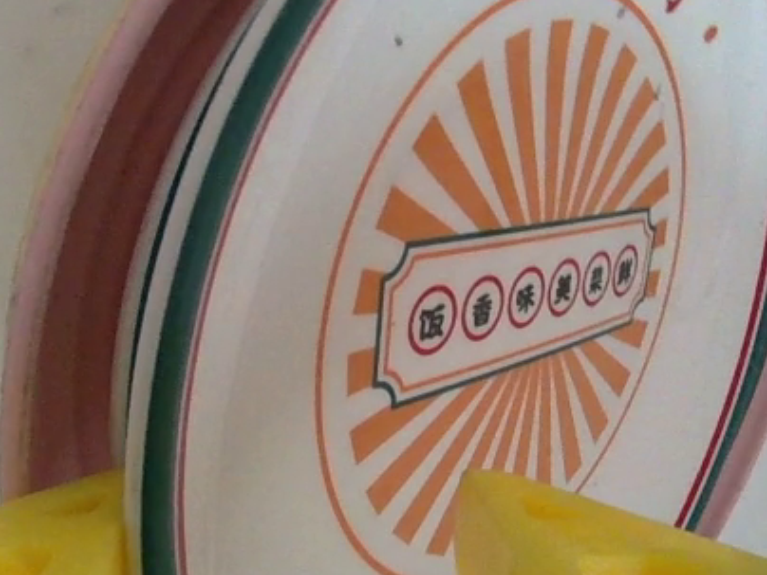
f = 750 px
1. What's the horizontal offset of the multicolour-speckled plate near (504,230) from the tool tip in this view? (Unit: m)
Right: 0.033 metres.
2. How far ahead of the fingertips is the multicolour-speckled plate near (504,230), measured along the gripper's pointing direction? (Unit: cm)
Approx. 4.8 centimetres.
